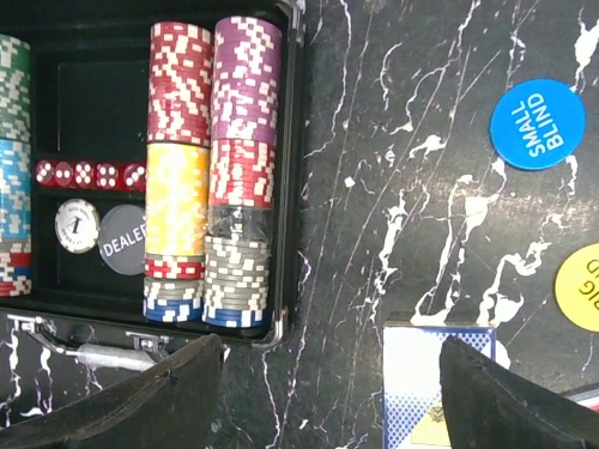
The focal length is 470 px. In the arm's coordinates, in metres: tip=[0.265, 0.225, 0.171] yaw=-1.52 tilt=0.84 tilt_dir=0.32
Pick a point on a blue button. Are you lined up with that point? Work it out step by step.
Blue button: pixel (538, 117)
Spot straight below the gripper: (398, 304)
Offset right in the picture ~ 0.079 m
Offset up in the picture ~ 0.109 m
Picture right, in the arm's axes = (cos(yaw), sin(yaw)) = (cos(-1.52), sin(-1.52)) = (0.051, -0.999)
Picture up, in the arm's axes = (-sin(yaw), cos(yaw)) = (0.999, 0.051)
Move = offset right * picture right + offset up * picture up = 0.079 * (0.051, -0.999) + 0.109 * (0.999, 0.051) = (0.113, -0.073) m
New position = tip + move = (0.265, 0.225) + (0.113, -0.073) = (0.378, 0.152) m
Distance to move = sqrt(0.113**2 + (-0.073)**2) = 0.135 m
Lined up (within 0.02 m)? 0.135 >= 0.02, so no
